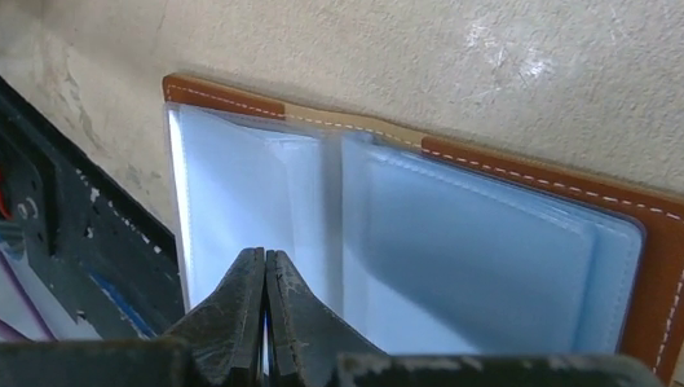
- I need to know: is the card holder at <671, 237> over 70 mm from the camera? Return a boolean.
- true
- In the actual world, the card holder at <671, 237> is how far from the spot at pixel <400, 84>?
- approximately 63 mm
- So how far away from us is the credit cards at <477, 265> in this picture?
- approximately 131 mm
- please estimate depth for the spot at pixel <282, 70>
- approximately 160 mm
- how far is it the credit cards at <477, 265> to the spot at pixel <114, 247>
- approximately 208 mm
